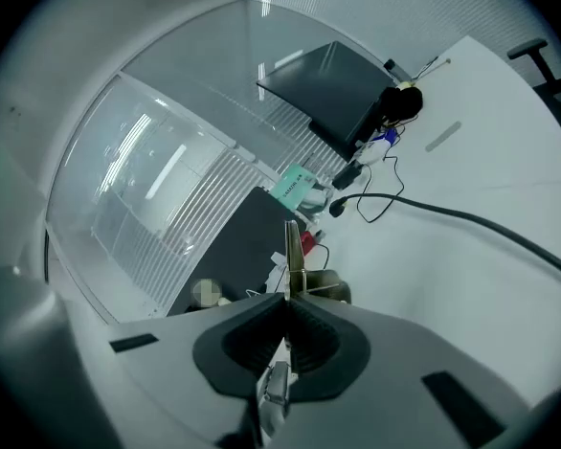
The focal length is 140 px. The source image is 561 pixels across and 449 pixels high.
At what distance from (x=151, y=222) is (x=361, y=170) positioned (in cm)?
81.6

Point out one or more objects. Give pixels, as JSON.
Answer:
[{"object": "plate", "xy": [292, 251]}]

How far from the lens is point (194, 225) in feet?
1.78

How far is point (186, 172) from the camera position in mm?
524

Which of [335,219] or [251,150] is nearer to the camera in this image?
[335,219]

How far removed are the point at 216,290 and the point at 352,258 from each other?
0.43 m

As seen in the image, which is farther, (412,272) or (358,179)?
(358,179)

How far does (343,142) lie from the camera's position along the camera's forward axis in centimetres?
38.7

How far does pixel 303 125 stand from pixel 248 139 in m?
0.24

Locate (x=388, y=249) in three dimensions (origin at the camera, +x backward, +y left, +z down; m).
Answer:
(-0.178, -0.155, 0.036)

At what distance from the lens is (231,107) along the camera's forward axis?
0.51 meters

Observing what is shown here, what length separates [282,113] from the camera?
529mm

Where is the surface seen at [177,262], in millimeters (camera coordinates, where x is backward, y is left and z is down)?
(-543, 445, 166)

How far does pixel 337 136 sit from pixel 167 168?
0.68 m

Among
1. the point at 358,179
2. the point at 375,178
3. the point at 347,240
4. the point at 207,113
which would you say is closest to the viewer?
the point at 347,240

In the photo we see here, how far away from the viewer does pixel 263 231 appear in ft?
1.62

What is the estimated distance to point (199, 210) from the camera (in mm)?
539

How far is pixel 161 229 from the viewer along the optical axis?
1.736ft
